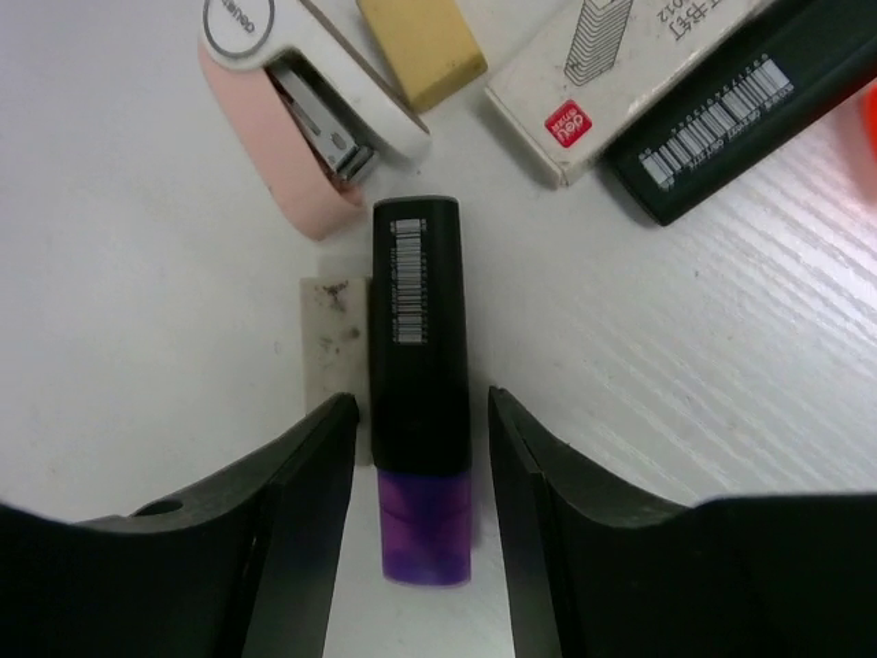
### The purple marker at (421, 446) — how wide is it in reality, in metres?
0.026 metres

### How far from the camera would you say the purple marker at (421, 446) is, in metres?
0.141 metres

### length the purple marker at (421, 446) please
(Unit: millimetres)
103 millimetres

